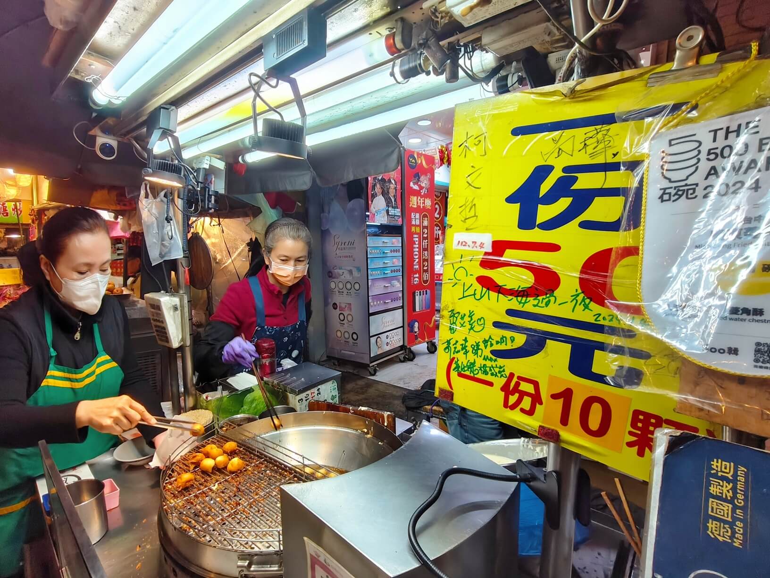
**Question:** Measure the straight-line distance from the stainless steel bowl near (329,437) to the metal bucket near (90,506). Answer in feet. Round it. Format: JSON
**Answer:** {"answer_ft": 2}

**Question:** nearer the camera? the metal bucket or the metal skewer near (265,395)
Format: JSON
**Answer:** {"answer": "metal bucket"}

